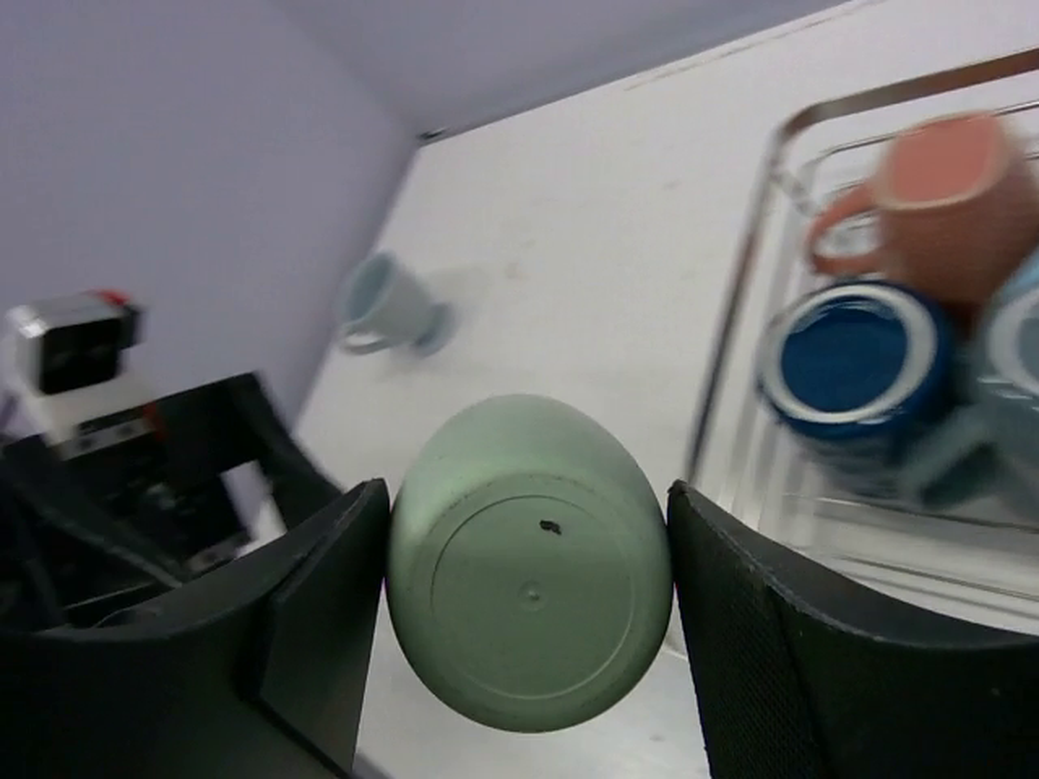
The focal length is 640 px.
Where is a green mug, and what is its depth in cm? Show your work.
Location: (528, 583)
Endpoints: (390, 563), (668, 563)
Size in the image = 668 - 390 = 278 px
Real size ≈ 5.2 cm
Depth = focal length * real size / size in the image = 640 * 5.2 / 278 = 12.0 cm
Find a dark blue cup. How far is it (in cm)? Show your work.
Location: (856, 357)
Endpoints: (770, 328), (936, 423)
Size in the image = sqrt((936 - 770)^2 + (423 - 328)^2) = 191 px
Real size ≈ 8.4 cm
Depth = focal length * real size / size in the image = 640 * 8.4 / 191 = 28.1 cm
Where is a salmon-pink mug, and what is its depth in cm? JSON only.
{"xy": [950, 193], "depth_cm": 26.3}
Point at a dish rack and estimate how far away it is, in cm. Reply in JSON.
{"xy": [965, 563], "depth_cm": 31.8}
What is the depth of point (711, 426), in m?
0.441
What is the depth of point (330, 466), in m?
0.729
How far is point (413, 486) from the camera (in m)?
0.129
